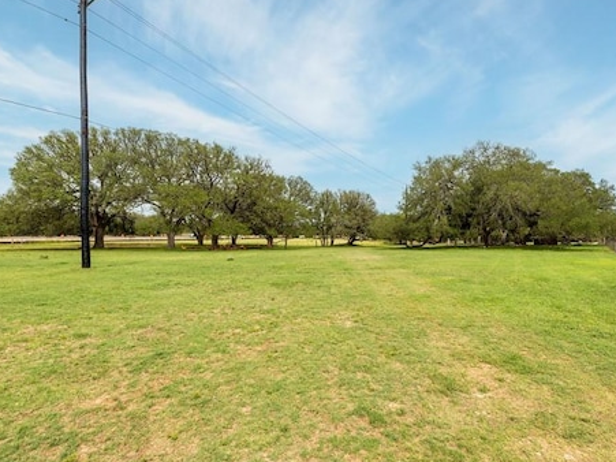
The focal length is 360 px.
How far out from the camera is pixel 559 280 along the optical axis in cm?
896

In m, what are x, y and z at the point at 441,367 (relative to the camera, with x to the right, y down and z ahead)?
(1.46, 1.47, 3.73)

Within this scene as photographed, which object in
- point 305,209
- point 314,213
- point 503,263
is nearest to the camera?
point 503,263

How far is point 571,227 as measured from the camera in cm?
2806

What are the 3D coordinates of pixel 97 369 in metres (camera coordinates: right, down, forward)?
(-2.08, 1.41, 3.96)

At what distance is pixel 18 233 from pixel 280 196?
19425 millimetres

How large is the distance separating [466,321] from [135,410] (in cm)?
451

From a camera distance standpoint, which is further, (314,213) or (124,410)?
(314,213)

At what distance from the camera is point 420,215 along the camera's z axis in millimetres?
33082

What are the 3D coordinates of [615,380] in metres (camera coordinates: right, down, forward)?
(3.05, 1.49, 3.20)

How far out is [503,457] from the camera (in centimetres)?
221

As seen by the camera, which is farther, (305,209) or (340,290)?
(305,209)

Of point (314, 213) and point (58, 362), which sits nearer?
point (58, 362)

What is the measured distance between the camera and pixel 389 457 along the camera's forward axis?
2.30m

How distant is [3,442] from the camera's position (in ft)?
8.90

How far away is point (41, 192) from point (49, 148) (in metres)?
3.88

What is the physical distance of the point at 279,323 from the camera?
558cm

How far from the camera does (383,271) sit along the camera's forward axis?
11.9 metres

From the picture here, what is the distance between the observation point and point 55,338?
4.97m

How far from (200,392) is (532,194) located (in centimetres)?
3287

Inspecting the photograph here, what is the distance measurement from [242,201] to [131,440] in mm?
30793

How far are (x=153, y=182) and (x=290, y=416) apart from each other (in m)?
29.8

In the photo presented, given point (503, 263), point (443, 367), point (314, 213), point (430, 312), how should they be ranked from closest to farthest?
point (443, 367)
point (430, 312)
point (503, 263)
point (314, 213)
